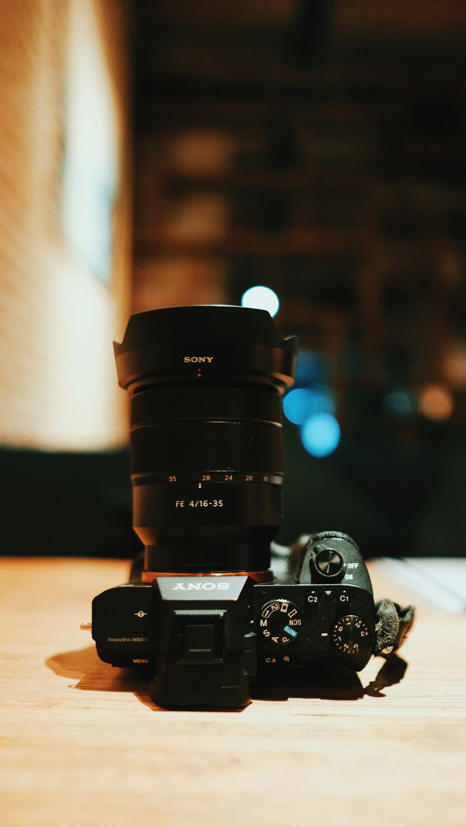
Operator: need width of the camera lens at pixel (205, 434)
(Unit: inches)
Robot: ~2.7 inches
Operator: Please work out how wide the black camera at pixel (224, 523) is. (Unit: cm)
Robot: ~12.0 centimeters
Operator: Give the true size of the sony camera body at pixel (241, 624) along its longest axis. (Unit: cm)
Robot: ~12.4 centimeters
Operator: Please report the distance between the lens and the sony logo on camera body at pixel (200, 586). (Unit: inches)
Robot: ~14.2 inches
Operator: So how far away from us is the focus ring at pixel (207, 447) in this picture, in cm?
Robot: ~37.8 centimeters
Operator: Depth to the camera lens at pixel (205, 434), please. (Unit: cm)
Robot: ~37.8 centimeters
